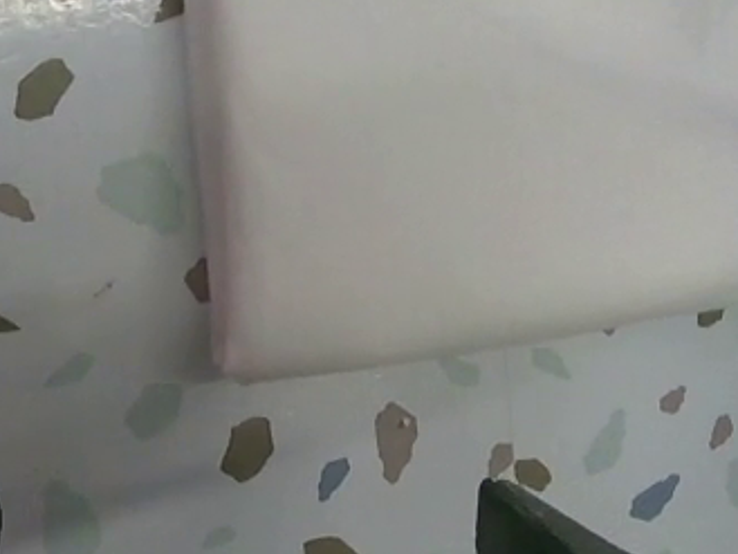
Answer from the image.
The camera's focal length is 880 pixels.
What's the z-distance of the surface at 270,407 from the camera (inches)? Answer in a sentence.
Looking through the camera, the surface at 270,407 is about 7.9 in away.
What's the z-distance of the surface at 196,265 from the camera (inches)? Answer in a sentence.
Looking through the camera, the surface at 196,265 is about 7.5 in away.
What's the z-distance of the surface at 151,41 from the camera (inches)? Answer in a sentence.
Looking through the camera, the surface at 151,41 is about 7.0 in away.
What's the z-distance of the surface at 229,543 from the camera (inches)? Answer in a sentence.
Looking through the camera, the surface at 229,543 is about 7.9 in away.
What's the z-distance of the surface at 602,160 from the camera (inches)? Answer in a sentence.
Looking through the camera, the surface at 602,160 is about 9.0 in away.
What's the z-distance of the surface at 718,173 from the camera (inches)? Answer in a sentence.
Looking through the camera, the surface at 718,173 is about 9.5 in away.
So how far is the surface at 151,41 from the surface at 270,407 (inches)? Answer in a sentence.
A straight line from the surface at 151,41 to the surface at 270,407 would be 3.3 in long.
Estimate the distance from the camera to the surface at 613,39. Give it in inches. Answer in a sentence.
The surface at 613,39 lies at roughly 9.0 in from the camera.
